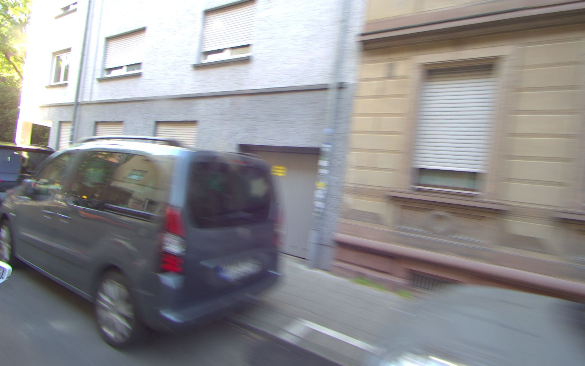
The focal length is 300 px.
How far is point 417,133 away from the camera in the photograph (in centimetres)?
486

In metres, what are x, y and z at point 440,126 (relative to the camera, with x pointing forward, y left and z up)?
(4.81, -2.35, 1.00)

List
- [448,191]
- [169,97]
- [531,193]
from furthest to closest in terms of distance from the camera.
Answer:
[169,97] > [448,191] > [531,193]

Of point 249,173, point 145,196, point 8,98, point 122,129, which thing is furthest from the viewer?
point 8,98

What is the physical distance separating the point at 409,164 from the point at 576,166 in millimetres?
2008

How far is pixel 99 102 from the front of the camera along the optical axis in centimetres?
995

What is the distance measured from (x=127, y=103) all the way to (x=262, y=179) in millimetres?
7861

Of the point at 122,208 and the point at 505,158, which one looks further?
the point at 505,158

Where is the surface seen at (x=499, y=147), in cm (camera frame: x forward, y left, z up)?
(420, -287, 58)

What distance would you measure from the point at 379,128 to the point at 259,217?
116 inches

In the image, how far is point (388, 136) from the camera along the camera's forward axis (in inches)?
198

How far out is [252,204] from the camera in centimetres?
303

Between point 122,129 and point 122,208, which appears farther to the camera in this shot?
point 122,129

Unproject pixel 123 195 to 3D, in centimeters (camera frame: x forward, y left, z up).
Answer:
(267, 151, -4)

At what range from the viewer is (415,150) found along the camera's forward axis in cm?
484

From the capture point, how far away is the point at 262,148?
6.79 metres

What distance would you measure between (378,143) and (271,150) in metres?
2.49

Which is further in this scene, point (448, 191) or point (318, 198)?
point (318, 198)

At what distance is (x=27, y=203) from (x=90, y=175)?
134 centimetres

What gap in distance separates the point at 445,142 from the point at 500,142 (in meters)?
0.73

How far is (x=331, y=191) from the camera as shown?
5.50 m

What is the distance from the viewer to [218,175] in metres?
2.78

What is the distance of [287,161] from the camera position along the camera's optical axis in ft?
21.2
